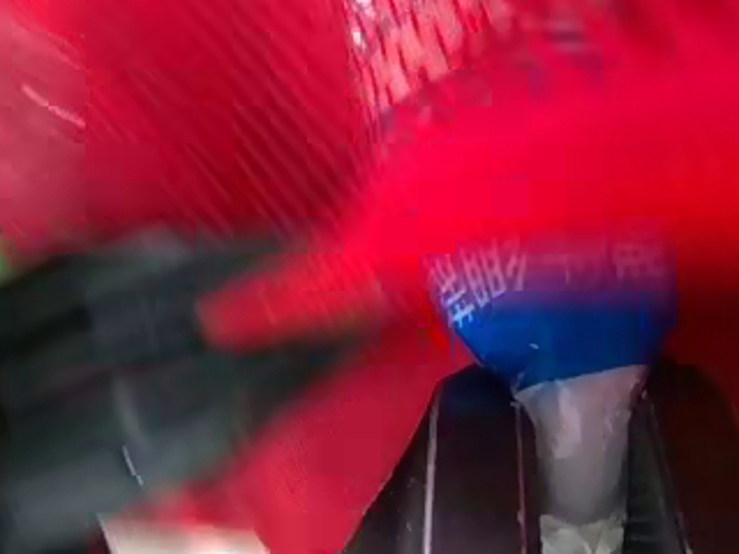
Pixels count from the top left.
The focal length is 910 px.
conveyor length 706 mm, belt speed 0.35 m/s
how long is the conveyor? 706 mm
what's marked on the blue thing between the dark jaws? pale printed characters
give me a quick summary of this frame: A blurry close-up with dark gripper jaws at the bottom right around a blue and whitish item, lots of bright red material, and a dark blurred shape on the left.
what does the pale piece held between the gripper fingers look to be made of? thin translucent plastic, by the look of it
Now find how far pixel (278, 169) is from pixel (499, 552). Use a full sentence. Measured in 3D, the distance from pixel (499, 552) to pixel (278, 169) is 7.7 cm.
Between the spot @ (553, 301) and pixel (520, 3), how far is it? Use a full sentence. distance from pixel (520, 3) to the spot @ (553, 301) is roughly 2.7 cm
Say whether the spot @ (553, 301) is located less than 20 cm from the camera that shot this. Yes
